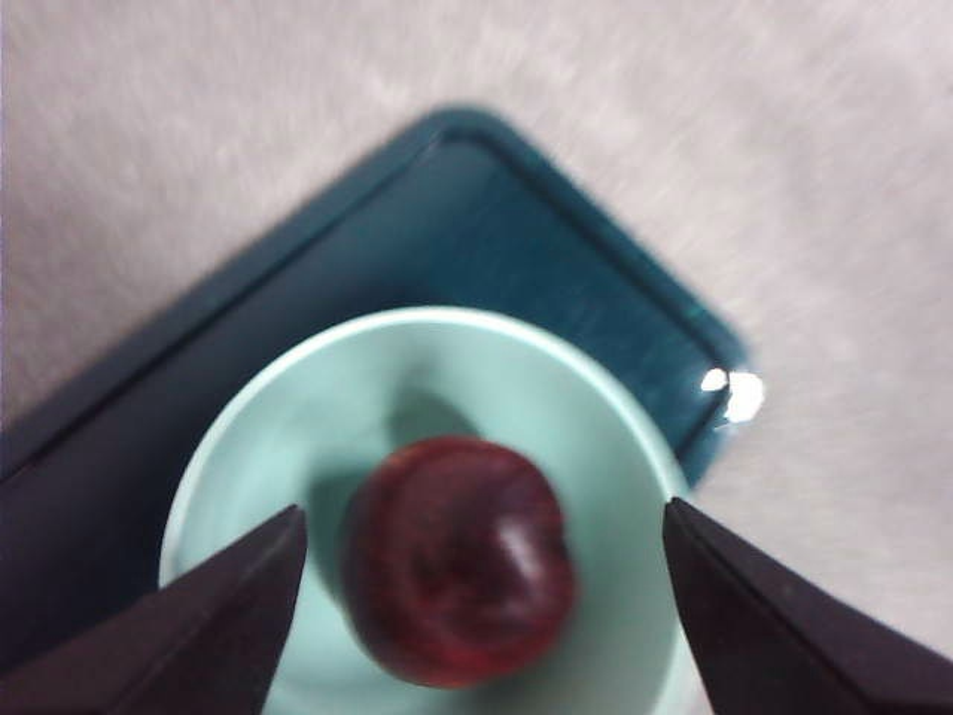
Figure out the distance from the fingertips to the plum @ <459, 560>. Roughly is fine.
4cm.
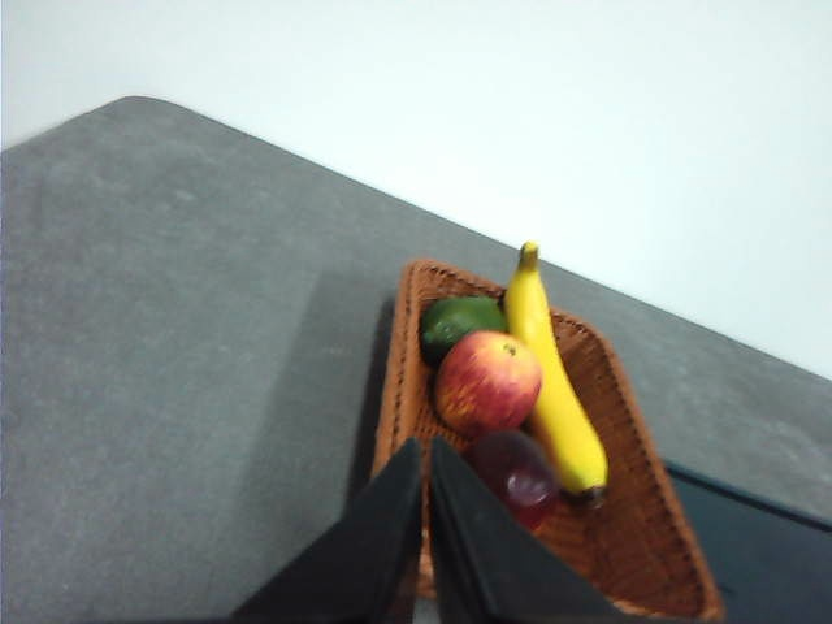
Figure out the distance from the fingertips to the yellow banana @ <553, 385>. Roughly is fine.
33cm.
